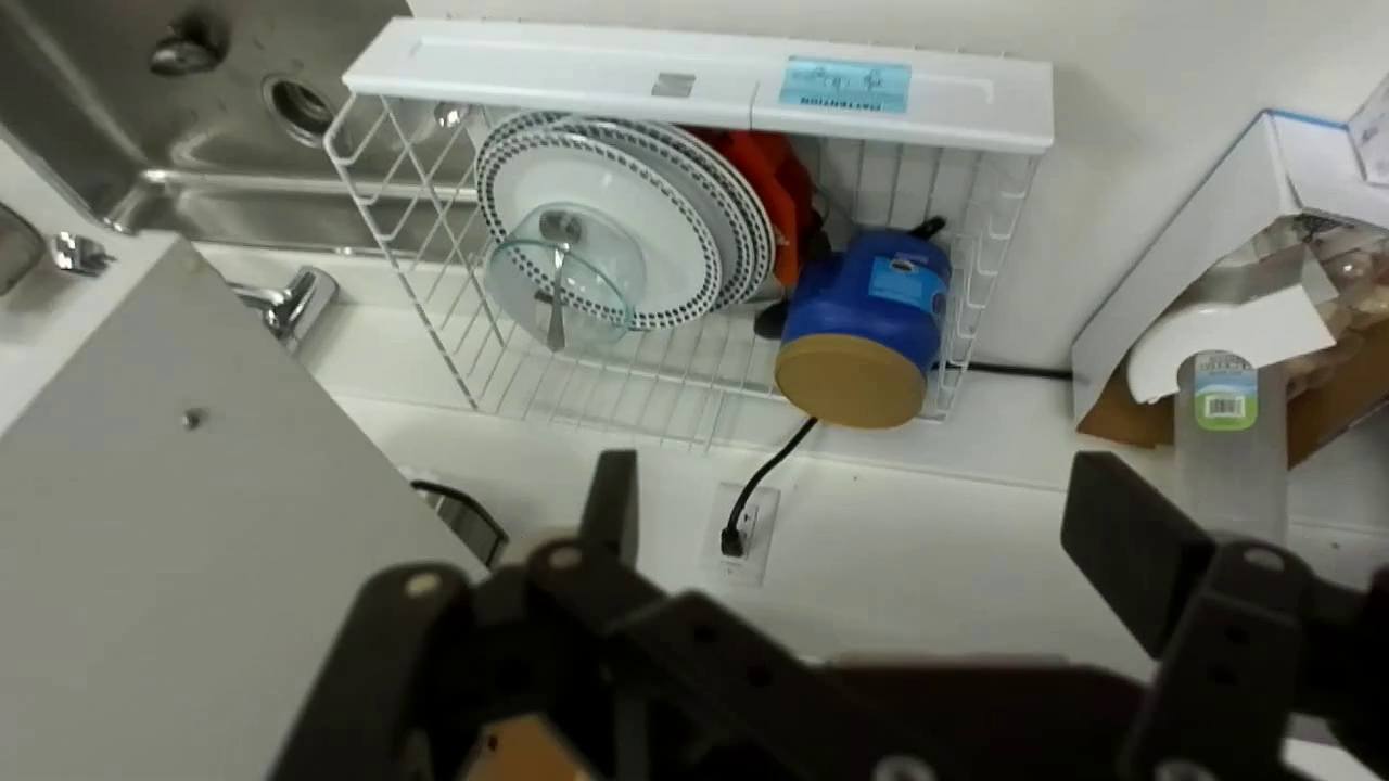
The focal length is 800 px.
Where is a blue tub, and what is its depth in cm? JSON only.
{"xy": [867, 314], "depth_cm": 75.4}
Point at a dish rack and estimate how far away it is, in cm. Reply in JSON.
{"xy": [696, 80], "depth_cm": 62.7}
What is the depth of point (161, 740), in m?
0.317
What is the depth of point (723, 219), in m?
0.740
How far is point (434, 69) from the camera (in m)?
0.667
